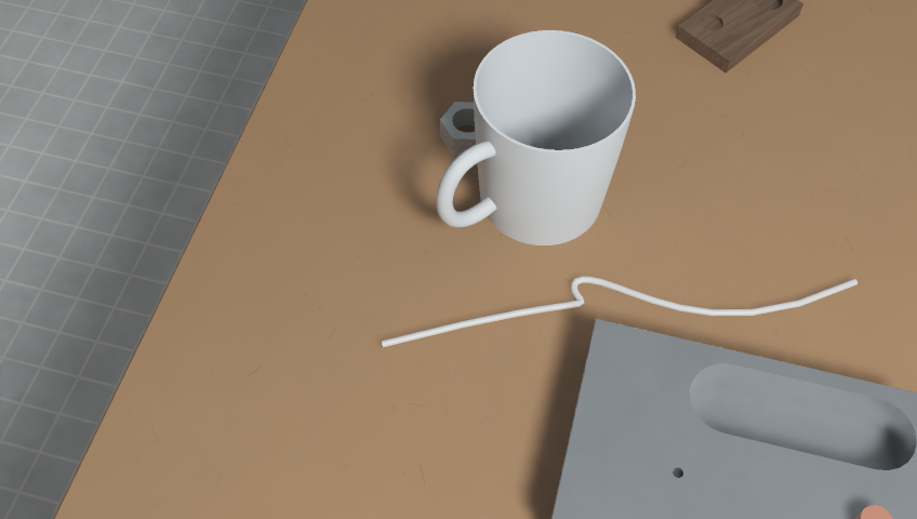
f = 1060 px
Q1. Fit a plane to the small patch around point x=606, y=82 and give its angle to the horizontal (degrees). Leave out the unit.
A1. 87

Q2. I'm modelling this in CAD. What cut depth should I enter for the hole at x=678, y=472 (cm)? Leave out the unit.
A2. 0.7

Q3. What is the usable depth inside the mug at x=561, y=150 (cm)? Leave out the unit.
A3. 10.1

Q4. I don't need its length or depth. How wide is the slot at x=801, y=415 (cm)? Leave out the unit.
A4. 4.2

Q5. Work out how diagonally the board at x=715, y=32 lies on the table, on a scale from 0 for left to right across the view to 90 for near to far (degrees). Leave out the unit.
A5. 43

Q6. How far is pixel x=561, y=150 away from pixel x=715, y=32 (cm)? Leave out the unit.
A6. 23.8

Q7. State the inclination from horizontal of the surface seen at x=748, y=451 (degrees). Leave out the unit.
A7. 0

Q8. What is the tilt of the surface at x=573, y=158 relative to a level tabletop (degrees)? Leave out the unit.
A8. 88

